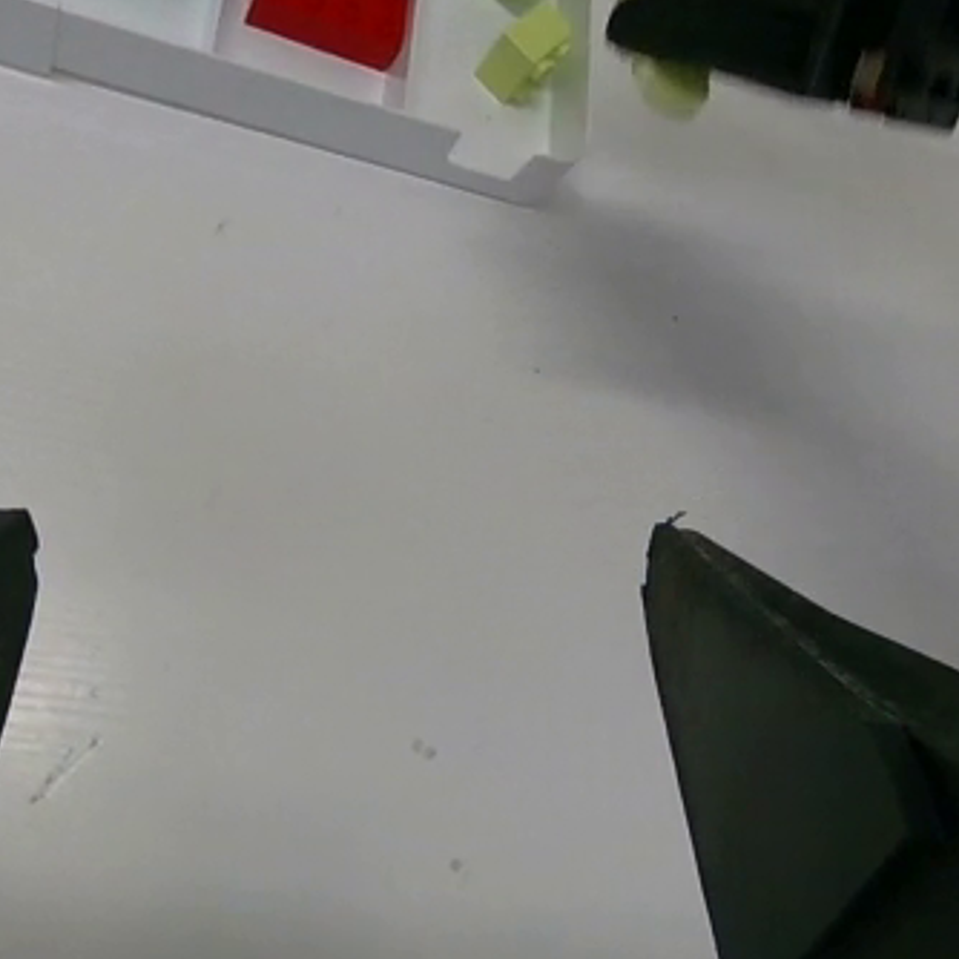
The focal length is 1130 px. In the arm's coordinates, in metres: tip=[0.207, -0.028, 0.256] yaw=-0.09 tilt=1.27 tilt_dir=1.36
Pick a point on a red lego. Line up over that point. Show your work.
Red lego: at (317, 4)
Going straight down, the gripper lands at: (102, 721)
Error right in the image ≈ 0.057 m
Error up in the image ≈ 0.284 m
Image right, in the arm's axes = (cos(yaw), sin(yaw)) = (cos(-0.09), sin(-0.09)) = (0.996, -0.090)
Image up, in the arm's axes = (-sin(yaw), cos(yaw)) = (0.090, 0.996)
Move = error right × image right + error up × image up = 0.057 × (0.996, -0.090) + 0.284 × (0.090, 0.996) = (0.082, 0.278) m
New position = tip + move = (0.207, -0.028) + (0.082, 0.278) = (0.289, 0.250) m
Distance to move = √(0.082² + 0.278²) = 0.290 m
Lined up before the move (within 0.02 m)? 0.290 ≥ 0.02, so no
